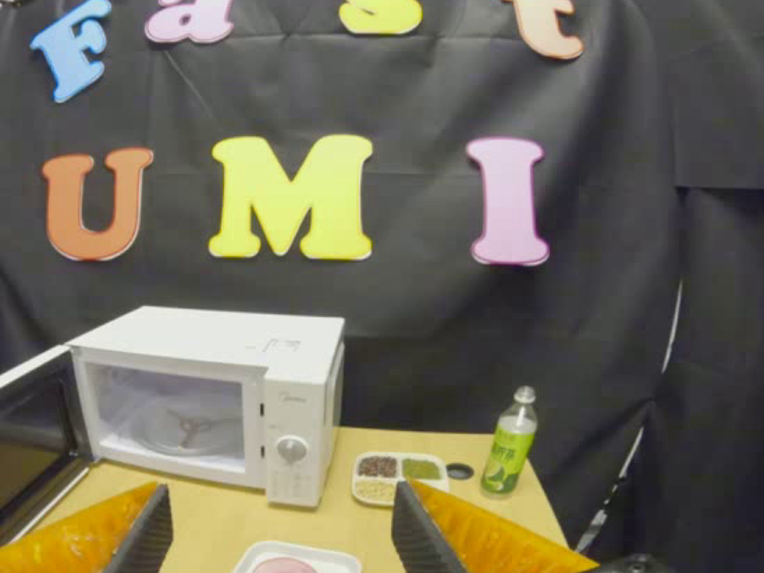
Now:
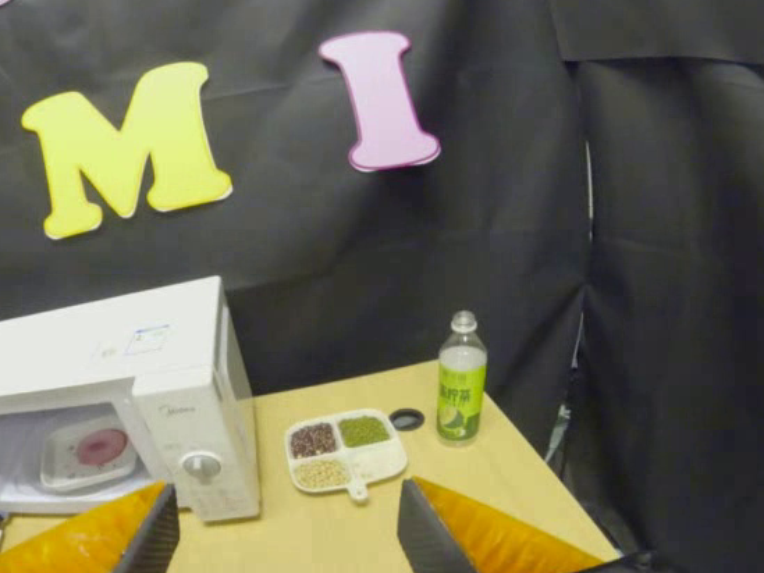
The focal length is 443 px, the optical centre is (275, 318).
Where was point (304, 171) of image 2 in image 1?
[431, 251]
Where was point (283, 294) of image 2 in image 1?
[389, 350]
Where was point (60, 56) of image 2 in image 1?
[254, 103]
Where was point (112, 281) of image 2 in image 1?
[253, 301]
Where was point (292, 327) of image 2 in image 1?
[389, 380]
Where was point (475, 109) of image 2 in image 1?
[588, 222]
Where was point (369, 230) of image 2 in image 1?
[474, 313]
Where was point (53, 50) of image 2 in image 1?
[249, 97]
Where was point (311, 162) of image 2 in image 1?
[439, 244]
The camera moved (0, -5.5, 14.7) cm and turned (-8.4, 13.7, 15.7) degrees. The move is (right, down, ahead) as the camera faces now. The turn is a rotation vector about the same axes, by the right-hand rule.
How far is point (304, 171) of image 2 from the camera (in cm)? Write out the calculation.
Match in image 1: (431, 251)
Lens distortion: too large to triangulate
Depth ≈ 74.7 cm
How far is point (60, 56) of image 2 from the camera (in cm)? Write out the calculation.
Match in image 1: (254, 103)
Lens distortion: too large to triangulate
Depth ≈ 61.8 cm
